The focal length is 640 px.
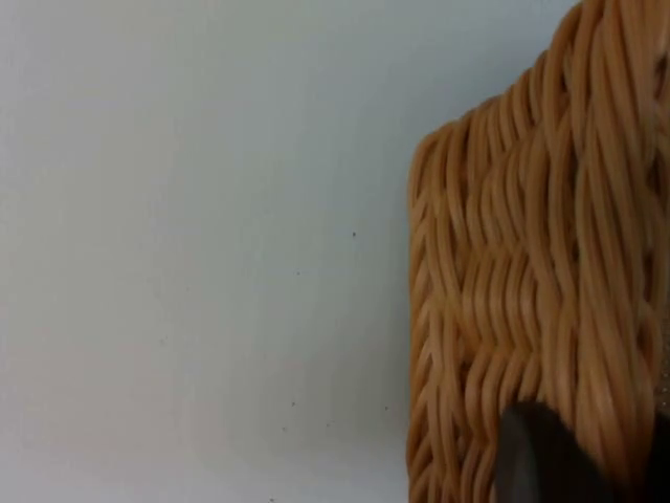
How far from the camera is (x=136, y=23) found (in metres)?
0.188

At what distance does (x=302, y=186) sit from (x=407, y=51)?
74 millimetres

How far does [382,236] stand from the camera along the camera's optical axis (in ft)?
0.815

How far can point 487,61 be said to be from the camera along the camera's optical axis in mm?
274

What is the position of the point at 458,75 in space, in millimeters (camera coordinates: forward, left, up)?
(267, -49, 77)

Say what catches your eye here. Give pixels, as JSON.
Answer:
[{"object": "wicker wall", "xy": [523, 293]}]

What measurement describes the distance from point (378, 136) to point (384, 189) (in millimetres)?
20

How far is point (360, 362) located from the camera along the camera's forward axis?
0.243 meters

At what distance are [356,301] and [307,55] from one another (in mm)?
90

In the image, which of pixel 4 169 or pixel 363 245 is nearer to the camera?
pixel 4 169

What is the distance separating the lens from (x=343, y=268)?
0.237 metres

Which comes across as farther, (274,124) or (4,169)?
(274,124)

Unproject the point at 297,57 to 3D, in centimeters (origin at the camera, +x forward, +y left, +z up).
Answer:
(22.3, 1.4, 7.1)

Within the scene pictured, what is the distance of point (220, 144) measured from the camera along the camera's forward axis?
0.675ft

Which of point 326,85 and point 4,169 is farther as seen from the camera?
point 326,85

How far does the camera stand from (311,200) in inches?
9.00

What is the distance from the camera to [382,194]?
24.8 centimetres

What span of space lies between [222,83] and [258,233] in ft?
0.161
